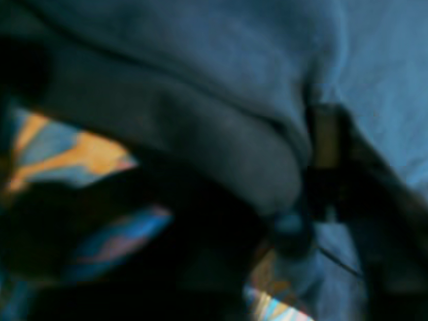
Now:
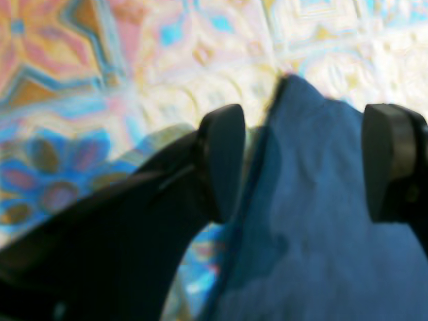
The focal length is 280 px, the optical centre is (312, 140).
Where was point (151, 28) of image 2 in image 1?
out of view
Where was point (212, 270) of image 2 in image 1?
out of view
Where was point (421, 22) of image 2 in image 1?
out of view
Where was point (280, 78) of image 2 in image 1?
out of view
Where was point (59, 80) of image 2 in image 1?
out of view
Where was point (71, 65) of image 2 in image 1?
out of view
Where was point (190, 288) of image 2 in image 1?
out of view
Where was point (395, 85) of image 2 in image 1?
out of view
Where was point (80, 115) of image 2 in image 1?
out of view
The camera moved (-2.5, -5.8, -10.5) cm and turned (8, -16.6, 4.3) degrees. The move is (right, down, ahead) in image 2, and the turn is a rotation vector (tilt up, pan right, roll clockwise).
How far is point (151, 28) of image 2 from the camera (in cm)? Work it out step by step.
In image 1: out of view, so can't triangulate
Depth by eye ≈ 16.8 cm
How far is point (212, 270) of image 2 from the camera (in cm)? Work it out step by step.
In image 1: out of view, so can't triangulate
Depth by eye ≈ 17.1 cm
